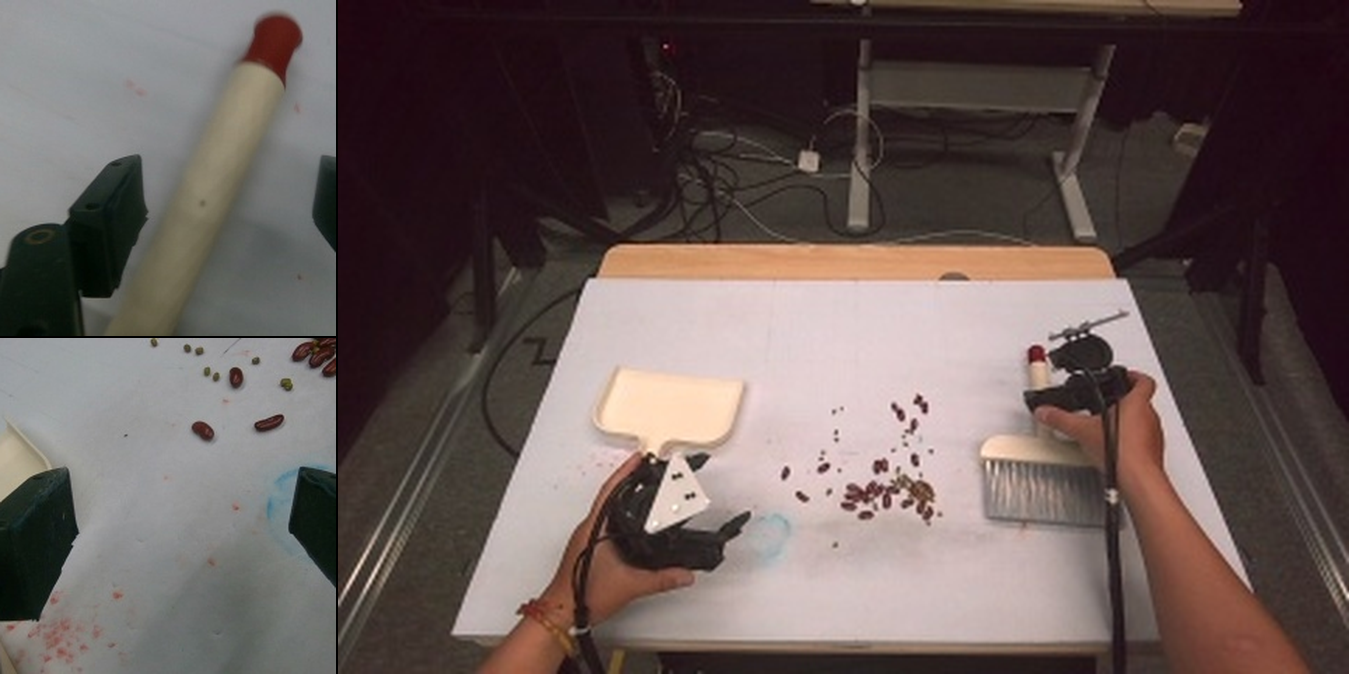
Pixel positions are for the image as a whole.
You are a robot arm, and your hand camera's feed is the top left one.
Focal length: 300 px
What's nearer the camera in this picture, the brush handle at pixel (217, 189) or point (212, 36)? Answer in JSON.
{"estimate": "brush handle at pixel (217, 189)"}
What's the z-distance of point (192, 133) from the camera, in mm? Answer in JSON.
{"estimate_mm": 133}
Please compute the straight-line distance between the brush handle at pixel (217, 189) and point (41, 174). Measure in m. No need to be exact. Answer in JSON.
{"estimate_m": 0.07}
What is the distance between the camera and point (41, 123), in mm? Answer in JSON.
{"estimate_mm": 137}
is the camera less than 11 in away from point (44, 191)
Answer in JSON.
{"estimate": true}
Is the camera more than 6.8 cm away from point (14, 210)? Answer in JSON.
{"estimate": true}
